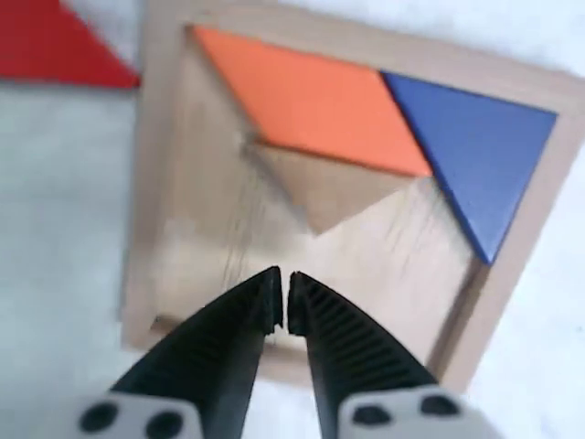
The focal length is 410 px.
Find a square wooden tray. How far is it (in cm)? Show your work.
Position in the image: (212, 223)
Edges: (136, 166), (544, 220)
Size in the image = sqrt((544 - 136)^2 + (220 - 166)^2) = 412 px
True size: about 13.1 cm
Depth = focal length * true size / size in the image = 410 * 13.1 / 412 = 13.0 cm
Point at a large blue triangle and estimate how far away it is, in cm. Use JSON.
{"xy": [482, 142], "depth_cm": 12.2}
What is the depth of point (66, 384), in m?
0.176
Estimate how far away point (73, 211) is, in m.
0.148
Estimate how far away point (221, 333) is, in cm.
9.9
